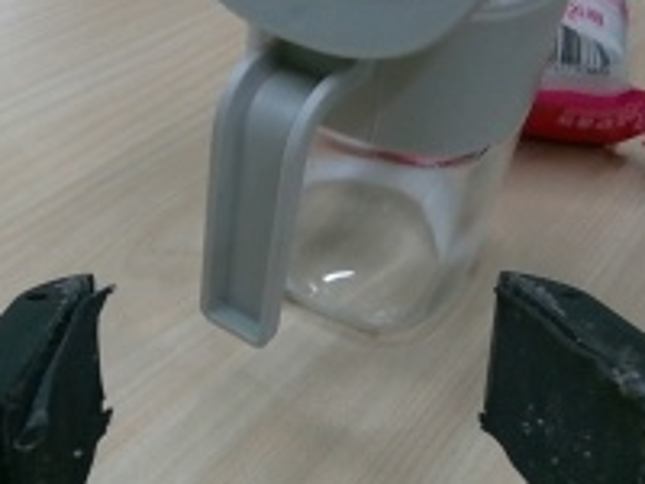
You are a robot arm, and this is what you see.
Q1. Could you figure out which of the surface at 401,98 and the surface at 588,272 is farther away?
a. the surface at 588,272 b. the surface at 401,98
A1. a

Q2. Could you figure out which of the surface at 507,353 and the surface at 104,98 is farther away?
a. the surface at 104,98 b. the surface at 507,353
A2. a

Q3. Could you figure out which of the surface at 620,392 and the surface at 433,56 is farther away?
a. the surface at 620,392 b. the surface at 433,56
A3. b

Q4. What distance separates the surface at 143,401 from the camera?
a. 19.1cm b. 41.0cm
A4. a

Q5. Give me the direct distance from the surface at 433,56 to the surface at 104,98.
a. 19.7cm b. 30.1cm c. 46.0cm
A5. a

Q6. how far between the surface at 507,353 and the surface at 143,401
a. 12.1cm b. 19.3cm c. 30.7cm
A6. a

